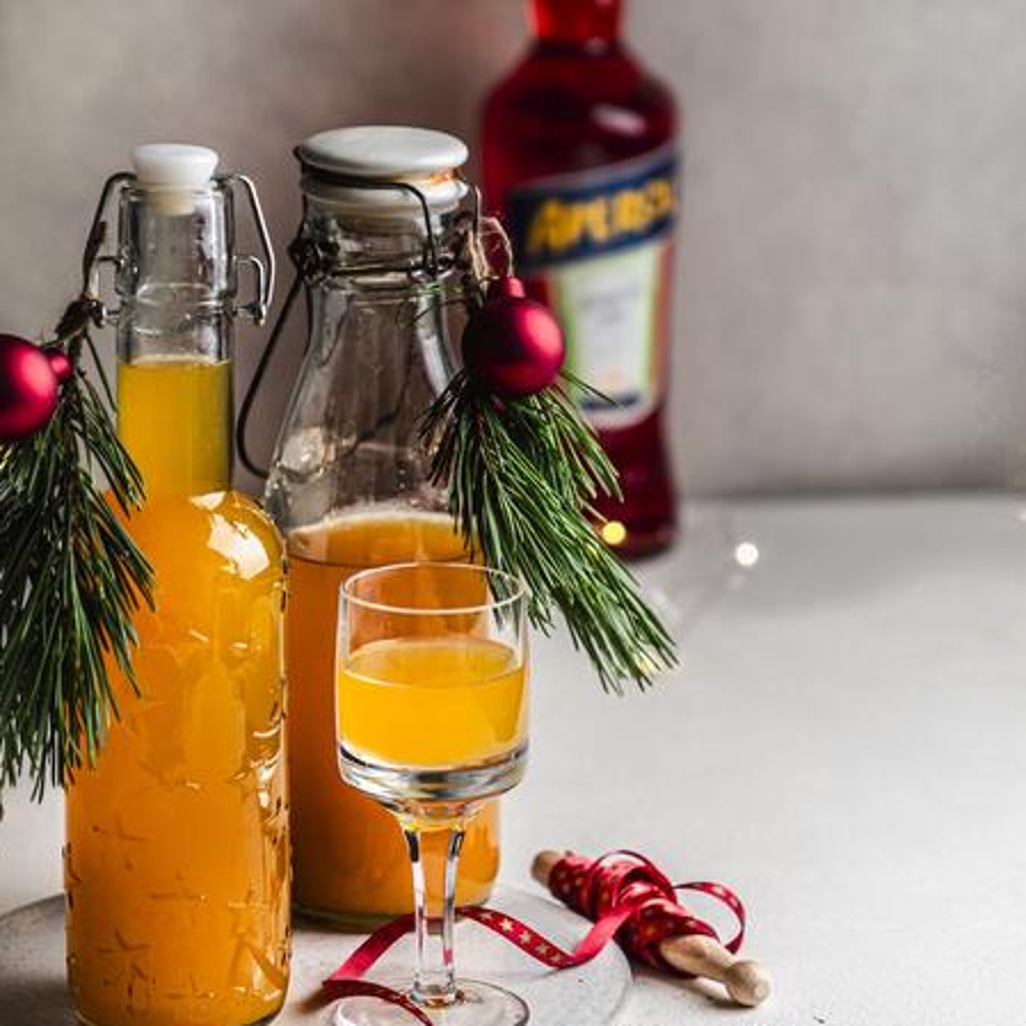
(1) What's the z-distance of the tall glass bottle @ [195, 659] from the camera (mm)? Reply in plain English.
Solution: The camera is separated from the tall glass bottle @ [195, 659] by 953mm.
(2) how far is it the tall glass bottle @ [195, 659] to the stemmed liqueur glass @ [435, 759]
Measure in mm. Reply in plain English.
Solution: The actual distance between the tall glass bottle @ [195, 659] and the stemmed liqueur glass @ [435, 759] is close to 70mm.
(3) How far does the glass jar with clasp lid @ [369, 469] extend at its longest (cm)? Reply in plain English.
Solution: The estimate for the length of the glass jar with clasp lid @ [369, 469] is 22.5cm.
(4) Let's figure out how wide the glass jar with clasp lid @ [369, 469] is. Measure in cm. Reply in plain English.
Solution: The real-world width of the glass jar with clasp lid @ [369, 469] is close to 5.7cm.
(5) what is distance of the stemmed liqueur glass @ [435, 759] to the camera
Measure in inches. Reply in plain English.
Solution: The camera is separated from the stemmed liqueur glass @ [435, 759] by 37.8in.
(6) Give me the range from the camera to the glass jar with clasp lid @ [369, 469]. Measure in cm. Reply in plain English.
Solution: In camera coordinates, the glass jar with clasp lid @ [369, 469] has a depth of 101.5cm.
